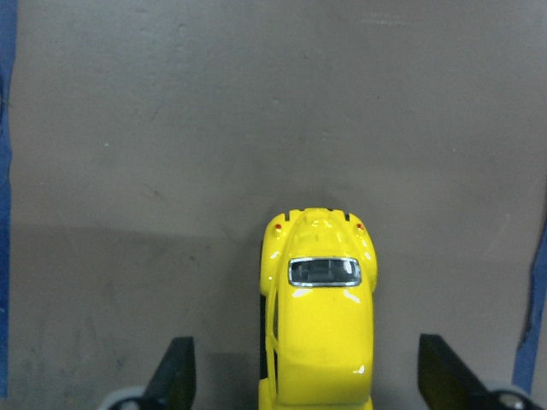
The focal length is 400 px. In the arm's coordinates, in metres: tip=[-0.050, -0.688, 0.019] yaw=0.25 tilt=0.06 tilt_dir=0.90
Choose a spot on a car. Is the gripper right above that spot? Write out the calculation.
Car: at (318, 256)
Spot straight below the gripper: (305, 350)
Offset right in the picture ≈ 0.005 m
Offset up in the picture ≈ 0.040 m
Picture right, in the arm's axes = (cos(yaw), sin(yaw)) = (cos(0.25), sin(0.25)) = (0.969, 0.247)
Picture up, in the arm's axes = (-sin(yaw), cos(yaw)) = (-0.247, 0.969)
Move = offset right * picture right + offset up * picture up = 0.005 * (0.969, 0.247) + 0.040 * (-0.247, 0.969) = (-0.005, 0.040) m
Goal = tip + move = (-0.050, -0.688) + (-0.005, 0.040) = (-0.055, -0.648) m
Distance to move = sqrt((-0.005)^2 + 0.040^2) = 0.040 m
Lined up (within 0.02 m)? 0.040 >= 0.02, so no
